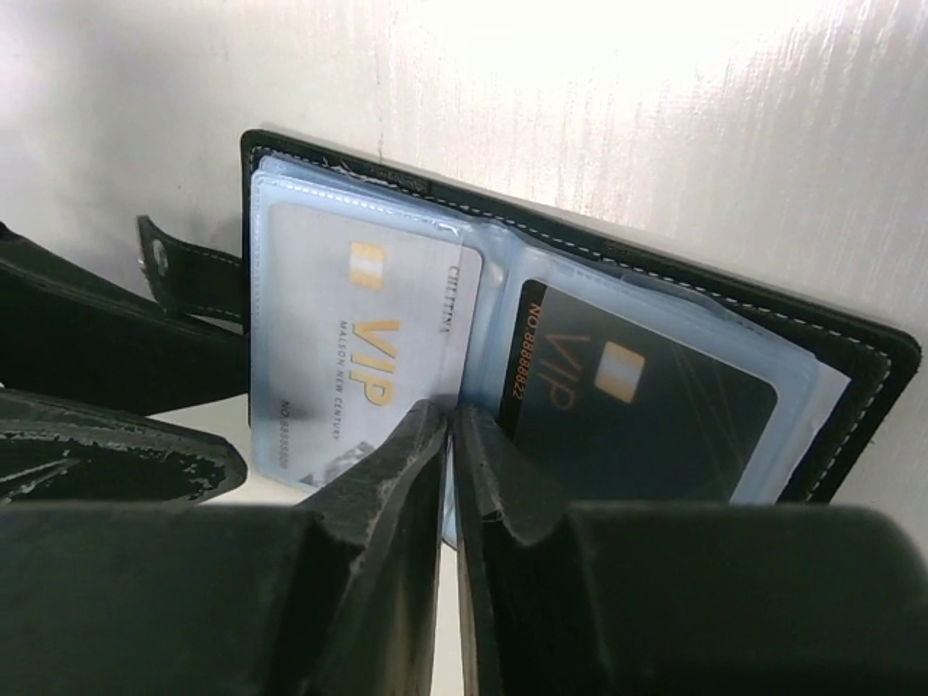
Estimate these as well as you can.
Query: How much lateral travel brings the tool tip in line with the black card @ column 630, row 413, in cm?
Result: 3.9 centimeters right
